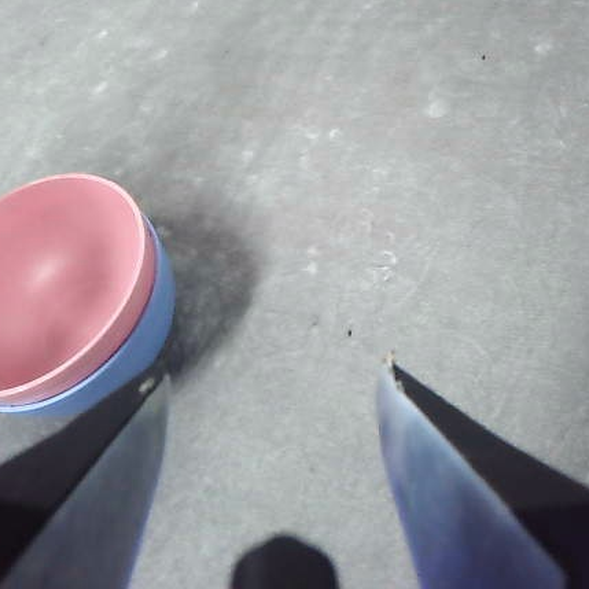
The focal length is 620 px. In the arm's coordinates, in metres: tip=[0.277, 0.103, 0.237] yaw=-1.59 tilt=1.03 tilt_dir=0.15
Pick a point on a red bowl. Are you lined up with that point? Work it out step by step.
Red bowl: at (36, 293)
Spot straight below the gripper: (389, 571)
Gap right in the image ~ -0.220 m
Gap up in the image ~ 0.173 m
Image right, in the arm's axes = (cos(yaw), sin(yaw)) = (cos(-1.59), sin(-1.59)) = (-0.019, -1.000)
Image up, in the arm's axes = (-sin(yaw), cos(yaw)) = (1.000, -0.019)
Move = gap right * image right + gap up * image up = -0.220 * (-0.019, -1.000) + 0.173 * (1.000, -0.019) = (0.177, 0.217) m
New position = tip + move = (0.277, 0.103) + (0.177, 0.217) = (0.454, 0.320) m
Length of the move = sqrt(0.177**2 + 0.217**2) = 0.280 m
Lined up (within 0.02 m)? 0.280 >= 0.02, so no
